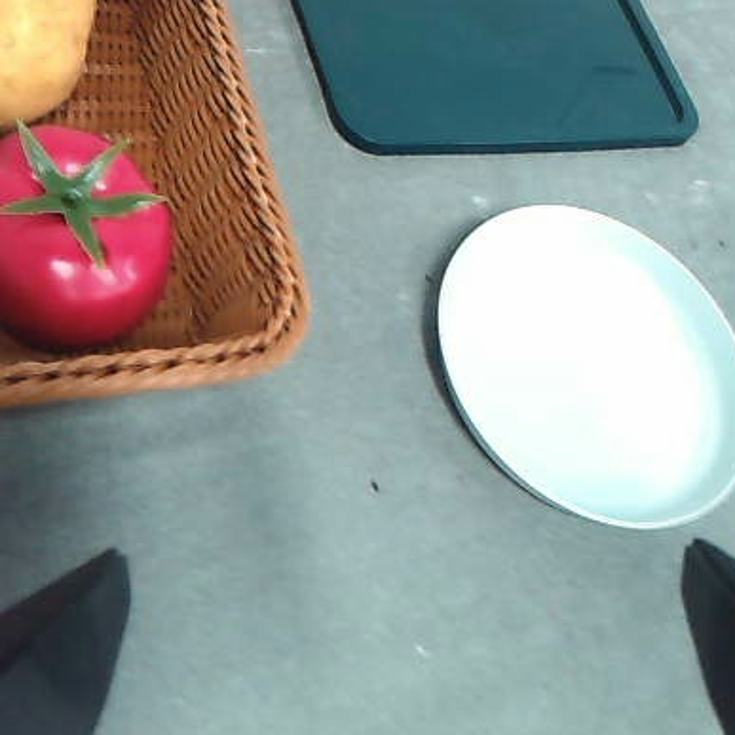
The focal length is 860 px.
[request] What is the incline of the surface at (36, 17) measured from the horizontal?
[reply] 28 deg
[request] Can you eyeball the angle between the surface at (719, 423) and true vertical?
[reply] 66 deg
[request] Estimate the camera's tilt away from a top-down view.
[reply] 33 deg
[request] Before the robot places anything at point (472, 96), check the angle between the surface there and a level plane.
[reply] 1 deg
